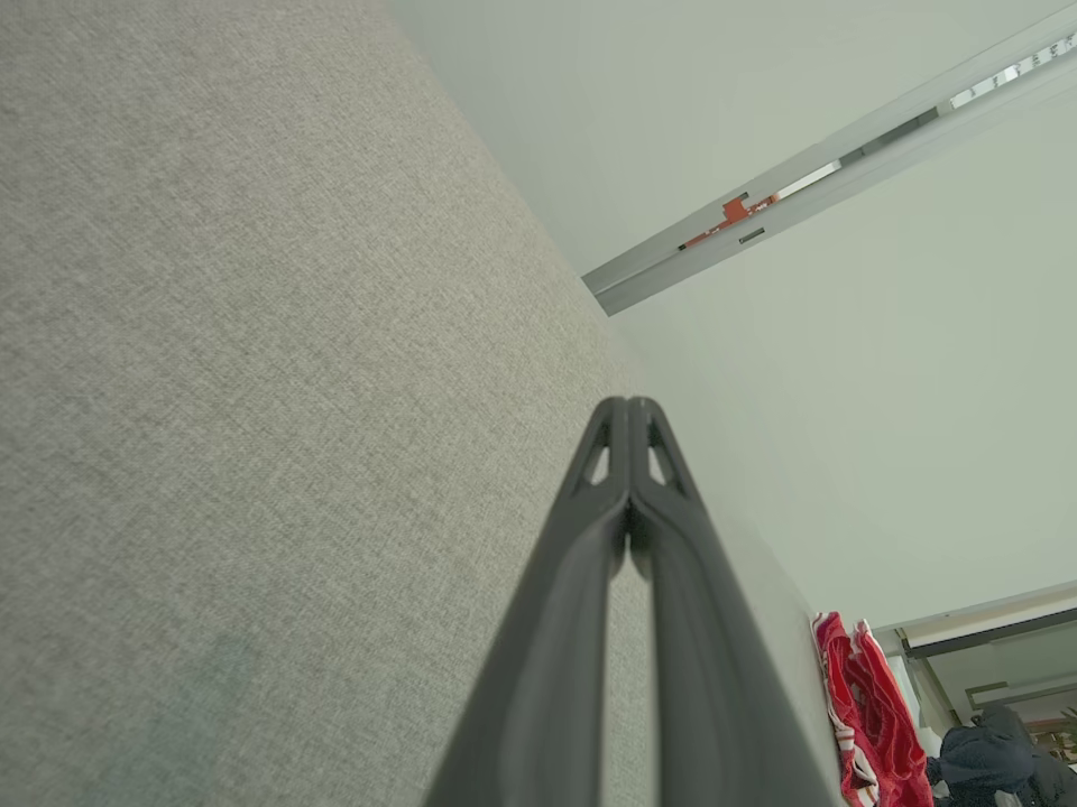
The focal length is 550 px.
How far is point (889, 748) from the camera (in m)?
0.518
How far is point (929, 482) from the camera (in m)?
0.948
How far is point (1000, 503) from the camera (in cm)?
96.1
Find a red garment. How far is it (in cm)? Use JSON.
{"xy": [882, 754], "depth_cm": 52.2}
